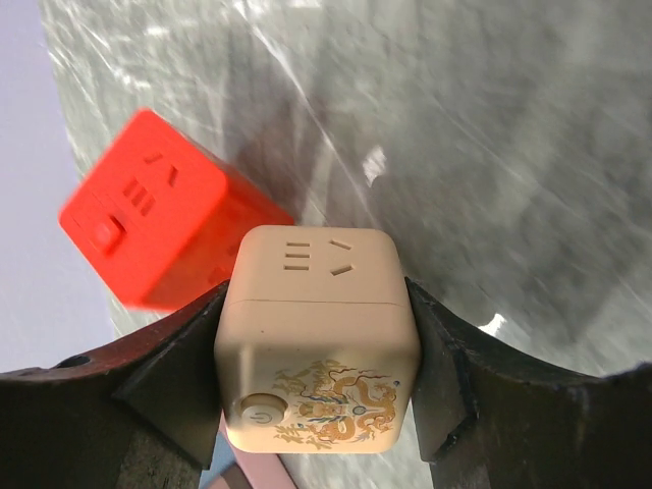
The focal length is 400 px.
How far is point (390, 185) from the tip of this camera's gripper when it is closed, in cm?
4.7

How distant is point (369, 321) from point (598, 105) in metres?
0.079

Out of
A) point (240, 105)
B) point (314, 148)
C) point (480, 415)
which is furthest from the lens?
point (240, 105)

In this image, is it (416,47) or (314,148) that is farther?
(314,148)

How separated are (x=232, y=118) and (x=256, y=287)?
0.365 feet

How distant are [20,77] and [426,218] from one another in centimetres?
35.2

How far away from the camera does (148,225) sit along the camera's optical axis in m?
0.142

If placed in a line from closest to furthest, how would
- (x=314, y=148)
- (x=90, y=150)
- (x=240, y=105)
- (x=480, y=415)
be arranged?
(x=480, y=415) → (x=314, y=148) → (x=240, y=105) → (x=90, y=150)

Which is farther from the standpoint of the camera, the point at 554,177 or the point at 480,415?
the point at 554,177

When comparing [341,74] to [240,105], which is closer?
[341,74]

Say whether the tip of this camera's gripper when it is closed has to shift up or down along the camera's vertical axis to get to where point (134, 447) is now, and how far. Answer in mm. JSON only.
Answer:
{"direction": "down", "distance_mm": 19}

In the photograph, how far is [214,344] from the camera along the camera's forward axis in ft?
0.383

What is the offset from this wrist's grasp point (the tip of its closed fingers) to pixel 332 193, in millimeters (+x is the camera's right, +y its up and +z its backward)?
(5, 39, -19)

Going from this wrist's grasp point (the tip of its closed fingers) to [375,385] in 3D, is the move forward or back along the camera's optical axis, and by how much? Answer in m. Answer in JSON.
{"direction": "back", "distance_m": 0.041}

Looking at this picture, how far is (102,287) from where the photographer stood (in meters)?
0.474

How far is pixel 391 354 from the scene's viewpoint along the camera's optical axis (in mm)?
103

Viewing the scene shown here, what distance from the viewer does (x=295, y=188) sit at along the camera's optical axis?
0.182 meters

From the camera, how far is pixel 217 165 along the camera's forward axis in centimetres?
14.2

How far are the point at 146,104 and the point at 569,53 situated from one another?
0.758ft

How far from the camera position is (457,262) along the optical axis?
140 millimetres

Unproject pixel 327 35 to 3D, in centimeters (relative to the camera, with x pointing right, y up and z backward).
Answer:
(-0.2, 7.4, -14.2)

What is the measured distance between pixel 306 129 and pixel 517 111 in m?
0.083

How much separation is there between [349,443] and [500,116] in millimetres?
107

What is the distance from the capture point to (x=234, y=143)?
0.200m

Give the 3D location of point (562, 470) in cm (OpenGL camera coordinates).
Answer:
(2.8, -2.8, -4.8)

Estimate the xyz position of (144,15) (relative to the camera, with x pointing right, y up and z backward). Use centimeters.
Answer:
(-10.2, 12.2, -21.2)

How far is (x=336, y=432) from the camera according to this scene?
11.9cm
